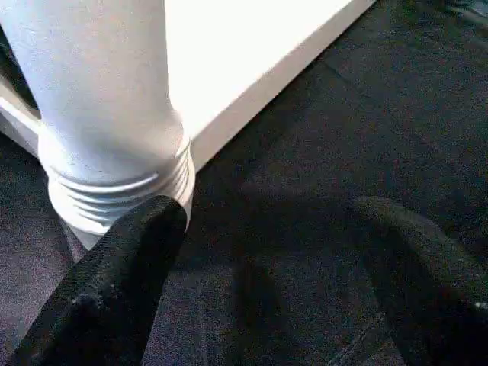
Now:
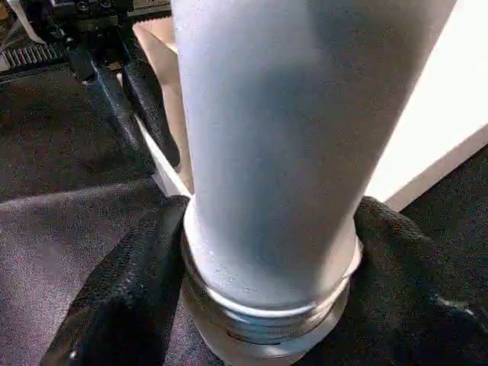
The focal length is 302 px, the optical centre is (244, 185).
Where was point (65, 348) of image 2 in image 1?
on the gripper
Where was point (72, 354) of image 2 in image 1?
on the gripper
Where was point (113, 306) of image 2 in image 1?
on the gripper
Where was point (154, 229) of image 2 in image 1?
on the gripper
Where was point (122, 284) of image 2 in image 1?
on the gripper
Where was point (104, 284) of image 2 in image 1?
on the gripper
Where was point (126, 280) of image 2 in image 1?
on the gripper
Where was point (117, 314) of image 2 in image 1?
on the gripper
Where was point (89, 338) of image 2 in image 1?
on the gripper
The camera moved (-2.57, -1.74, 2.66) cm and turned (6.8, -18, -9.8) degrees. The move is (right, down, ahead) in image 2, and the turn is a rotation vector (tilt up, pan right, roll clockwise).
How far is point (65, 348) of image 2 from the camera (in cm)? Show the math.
Same point in image 1: it moves with the camera, so can't triangulate
Depth by eye ≈ 5.1 cm
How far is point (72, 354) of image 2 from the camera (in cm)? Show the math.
Same point in image 1: it moves with the camera, so can't triangulate
Depth by eye ≈ 5.0 cm
